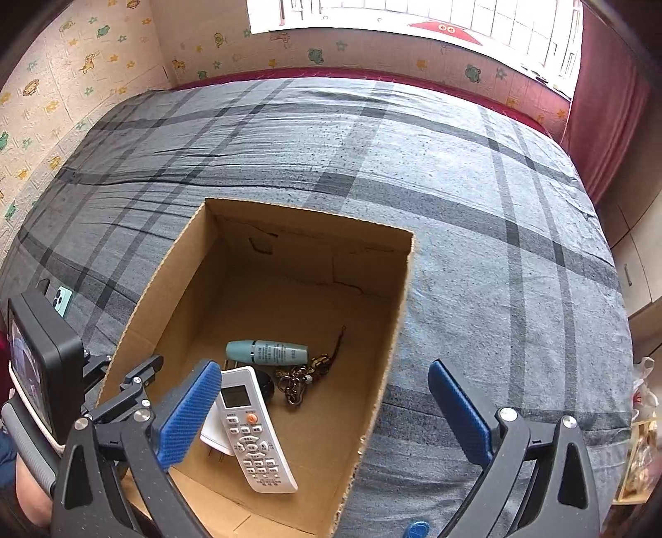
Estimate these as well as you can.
Prompt: Checking: how far is point (371, 447) from my camera right now, in meters? Just the number.
Response: 0.214

Prompt: Compute the depth of point (435, 318) in camera coordinates. (in meters) Just the number.
Response: 0.277

Prompt: Point (327, 321) — depth, in meters? Just the number.
Response: 0.281

Prompt: Report the point-to-point distance between point (435, 318) and point (254, 234). (in meters) Just the number.
Response: 0.227

Prompt: i need the depth for point (353, 281)
(in meters) Just the number.
Response: 0.282

Prompt: Work out how far point (254, 234) is from the camera's viewpoint. (in meters) Just the number.
Response: 0.265

Prompt: Calculate the distance from point (184, 361) to point (353, 281). (in meters) Just the number.
Response: 0.221

